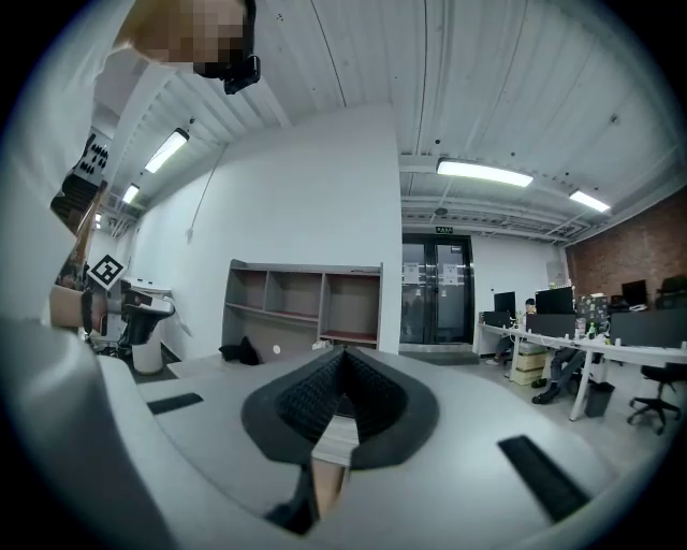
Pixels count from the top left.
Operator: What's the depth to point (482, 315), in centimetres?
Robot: About 269.9 centimetres.
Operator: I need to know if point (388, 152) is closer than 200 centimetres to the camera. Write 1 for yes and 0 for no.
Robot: 1
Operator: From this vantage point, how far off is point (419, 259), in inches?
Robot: 134.6 inches from the camera.
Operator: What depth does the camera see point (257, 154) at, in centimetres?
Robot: Close to 124.8 centimetres.
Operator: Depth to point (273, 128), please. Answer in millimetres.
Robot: I'd estimate 1320 millimetres.
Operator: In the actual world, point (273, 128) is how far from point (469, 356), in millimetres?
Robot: It comes to 4757 millimetres.
